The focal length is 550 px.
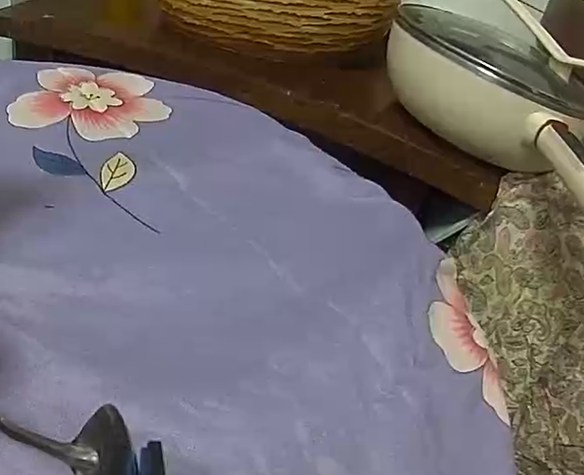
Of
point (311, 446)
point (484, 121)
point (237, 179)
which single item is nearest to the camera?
point (311, 446)

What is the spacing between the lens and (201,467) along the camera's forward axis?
0.787 feet

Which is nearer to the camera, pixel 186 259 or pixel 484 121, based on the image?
pixel 186 259

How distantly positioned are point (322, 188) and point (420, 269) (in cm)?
11.7

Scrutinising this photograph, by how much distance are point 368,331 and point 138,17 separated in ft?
2.220

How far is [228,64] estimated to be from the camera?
0.688 m

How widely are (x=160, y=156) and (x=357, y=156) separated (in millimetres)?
299

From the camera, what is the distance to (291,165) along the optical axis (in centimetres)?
48.7

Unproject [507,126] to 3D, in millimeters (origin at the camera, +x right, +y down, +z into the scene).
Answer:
(244, -126, 567)

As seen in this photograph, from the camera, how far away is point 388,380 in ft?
1.016

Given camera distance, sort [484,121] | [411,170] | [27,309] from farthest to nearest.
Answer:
[411,170] → [484,121] → [27,309]

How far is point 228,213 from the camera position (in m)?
0.411

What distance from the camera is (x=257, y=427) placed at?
0.265 meters

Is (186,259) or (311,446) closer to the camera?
(311,446)

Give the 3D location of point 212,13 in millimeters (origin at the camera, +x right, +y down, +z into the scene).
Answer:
(-89, -297, 676)

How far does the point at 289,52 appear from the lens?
71.1 cm

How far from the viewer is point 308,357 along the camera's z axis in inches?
12.22

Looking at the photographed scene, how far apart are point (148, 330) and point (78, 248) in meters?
0.086

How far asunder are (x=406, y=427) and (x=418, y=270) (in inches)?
5.27

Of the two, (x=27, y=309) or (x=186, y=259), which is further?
(x=186, y=259)

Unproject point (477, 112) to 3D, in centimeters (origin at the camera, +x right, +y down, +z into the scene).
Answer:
(21.2, -14.0, 57.4)

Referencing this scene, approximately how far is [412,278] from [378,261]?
0.093 ft

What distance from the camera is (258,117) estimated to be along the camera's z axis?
55.0 centimetres
